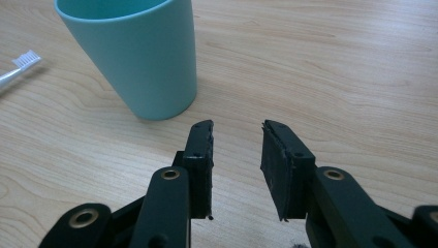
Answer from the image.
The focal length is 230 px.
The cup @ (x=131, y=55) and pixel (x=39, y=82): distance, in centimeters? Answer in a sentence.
The vector from the cup @ (x=131, y=55) to pixel (x=39, y=82) has a length of 18.1 cm.

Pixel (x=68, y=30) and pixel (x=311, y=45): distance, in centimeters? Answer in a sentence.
The vector from pixel (x=68, y=30) to pixel (x=311, y=45) has a length of 32.4 cm.

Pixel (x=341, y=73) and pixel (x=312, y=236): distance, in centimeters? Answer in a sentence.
The vector from pixel (x=341, y=73) to pixel (x=312, y=236) has a length of 20.4 cm.

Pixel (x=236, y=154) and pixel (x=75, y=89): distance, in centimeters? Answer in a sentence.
The vector from pixel (x=236, y=154) to pixel (x=75, y=89) has a length of 18.8 cm.

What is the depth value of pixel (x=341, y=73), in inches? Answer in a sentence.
From where the picture was taken, pixel (x=341, y=73) is about 9.0 in away.

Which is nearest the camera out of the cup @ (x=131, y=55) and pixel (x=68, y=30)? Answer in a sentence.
Depth-wise, of the cup @ (x=131, y=55) and pixel (x=68, y=30), the nearer is the cup @ (x=131, y=55).

